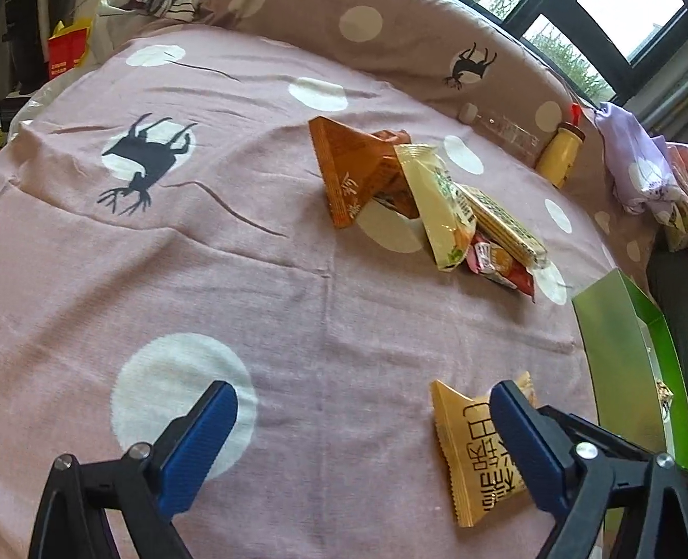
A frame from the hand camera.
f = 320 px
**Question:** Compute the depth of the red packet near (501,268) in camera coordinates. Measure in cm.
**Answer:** Approximately 23.9 centimetres.

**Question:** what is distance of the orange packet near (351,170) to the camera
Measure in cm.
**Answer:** 20.4 centimetres, roughly.

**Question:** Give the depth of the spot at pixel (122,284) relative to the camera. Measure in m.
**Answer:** I'd say 0.133 metres.

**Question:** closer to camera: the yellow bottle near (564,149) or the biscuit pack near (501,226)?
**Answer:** The biscuit pack, it seems.

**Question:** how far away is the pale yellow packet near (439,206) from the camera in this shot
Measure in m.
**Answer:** Roughly 0.213 metres from the viewpoint.

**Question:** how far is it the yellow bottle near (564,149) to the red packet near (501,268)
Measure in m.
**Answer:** Close to 0.461 metres.

